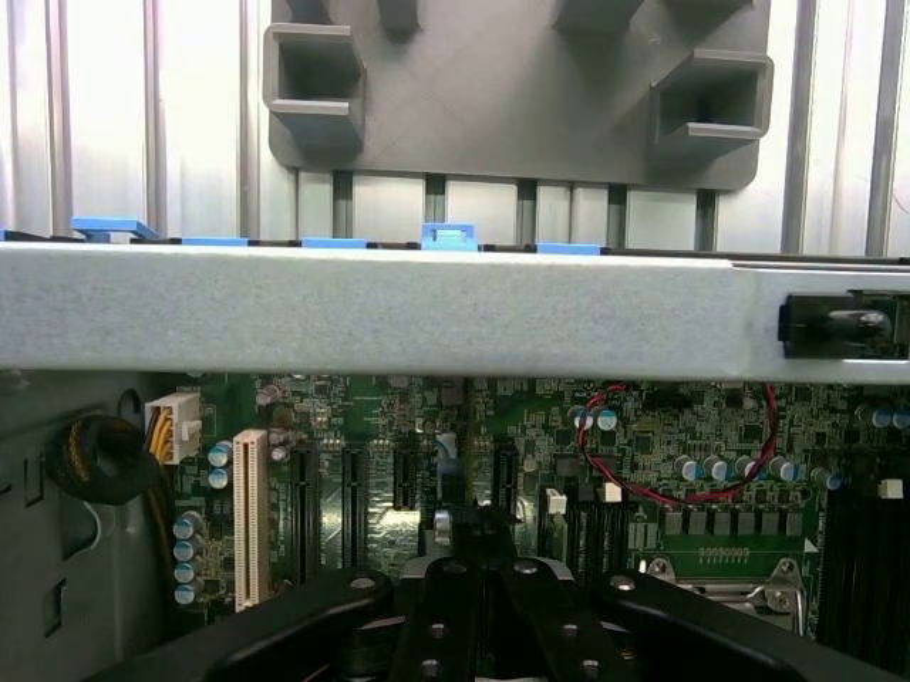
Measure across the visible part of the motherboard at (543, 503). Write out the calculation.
Physical size ≈ 27.4 cm
Edge pixels: (175, 495), (826, 510)
Apparent size = √((826 − 175)² + (510 − 495)²) = 651 px
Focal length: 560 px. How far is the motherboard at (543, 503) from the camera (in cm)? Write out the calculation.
Depth = focal length × physical size / apparent size = 560 × 27.4 / 651 = 23.6 cm
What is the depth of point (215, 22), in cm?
23.1
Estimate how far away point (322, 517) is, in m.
0.230
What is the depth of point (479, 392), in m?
0.229
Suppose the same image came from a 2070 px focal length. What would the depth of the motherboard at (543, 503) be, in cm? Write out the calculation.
Depth = focal length × physical size / apparent size = 2070 × 27.4 / 651 = 87.1 cm
